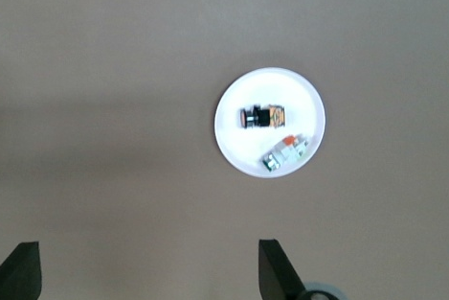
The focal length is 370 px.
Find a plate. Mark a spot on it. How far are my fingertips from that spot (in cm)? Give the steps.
Where the fingertips would meet: pixel (149, 247), depth ~ 16.4 cm
Plate: pixel (244, 142), depth ~ 63.5 cm
Ahead = object depth - fingertip depth = 63.5 - 16.4 = 47.1 cm
Right of the fingertips ~ 13.2 cm
Down from the fingertips ~ -0.9 cm
Total distance = sqrt(ahead**2 + right**2 + down**2) = sqrt(47.1**2 + 13.2**2 + (-0.9)**2) = 48.9 cm
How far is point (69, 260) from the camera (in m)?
0.68
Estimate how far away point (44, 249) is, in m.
0.68
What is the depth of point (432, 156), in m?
0.64
